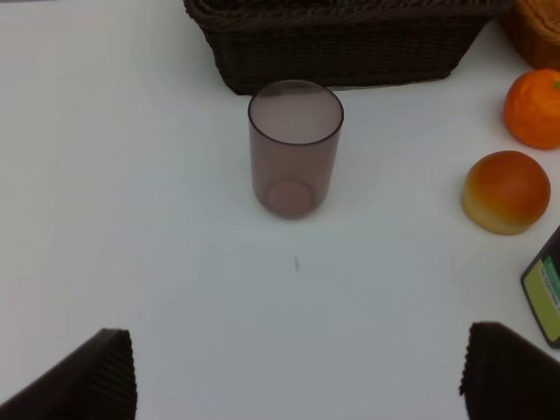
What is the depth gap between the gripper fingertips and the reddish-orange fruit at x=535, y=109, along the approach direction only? Around 36.4 centimetres forward.
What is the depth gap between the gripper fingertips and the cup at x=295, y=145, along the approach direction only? Around 23.9 centimetres forward.
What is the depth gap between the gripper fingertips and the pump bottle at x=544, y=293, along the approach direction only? Around 21.2 centimetres forward.
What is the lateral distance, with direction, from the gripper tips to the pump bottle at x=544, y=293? Something like 17.5 centimetres right.
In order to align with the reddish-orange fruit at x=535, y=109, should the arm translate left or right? Right.
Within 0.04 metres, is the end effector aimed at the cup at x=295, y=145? Yes.
